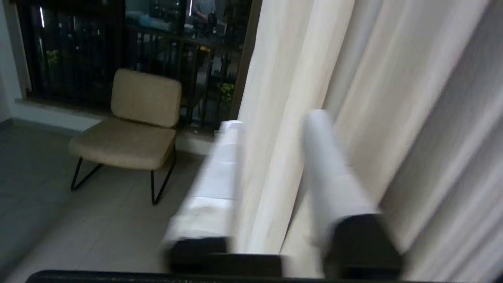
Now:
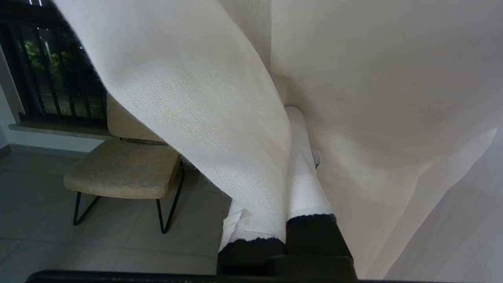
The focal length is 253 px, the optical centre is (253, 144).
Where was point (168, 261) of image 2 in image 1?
[156, 228]
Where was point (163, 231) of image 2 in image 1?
[154, 202]
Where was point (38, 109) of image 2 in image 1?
[44, 86]
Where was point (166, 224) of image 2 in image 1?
[157, 197]
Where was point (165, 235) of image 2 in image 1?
[154, 207]
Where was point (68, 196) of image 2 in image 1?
[66, 167]
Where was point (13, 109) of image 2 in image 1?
[21, 84]
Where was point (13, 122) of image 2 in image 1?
[19, 96]
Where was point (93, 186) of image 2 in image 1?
[96, 152]
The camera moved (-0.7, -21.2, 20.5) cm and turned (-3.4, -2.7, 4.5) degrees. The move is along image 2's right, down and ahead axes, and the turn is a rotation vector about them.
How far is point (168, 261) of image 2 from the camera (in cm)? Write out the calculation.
Match in image 1: (156, 228)
Lens distortion: small
Corrected for the turn = (156, 228) rotated by (3.4, 2.7, -4.5) degrees = (177, 217)
Parallax in y = 217 − 261 = -44 px
Pixels from centre = 217 − 144 = 73 px
Depth = (focal length × move down − pixels from centre × move ahead) / parallax = (253 × (-21.2) − 73 × 20.5) / (-44) = (-5363.6 − 1496.5) / (-44) = -6860.1 / (-44) = 155.9 cm
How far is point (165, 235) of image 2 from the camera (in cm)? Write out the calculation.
Match in image 1: (154, 207)
Lens distortion: small
Corrected for the turn = (154, 207) rotated by (3.4, 2.7, -4.5) degrees = (173, 197)
Parallax in y = 197 − 235 = -38 px
Pixels from centre = 197 − 144 = 53 px
Depth = (focal length × move down − pixels from centre × move ahead) / parallax = (253 × (-21.2) − 53 × 20.5) / (-38) = (-5363.6 − 1086.5) / (-38) = -6450.1 / (-38) = 169.7 cm
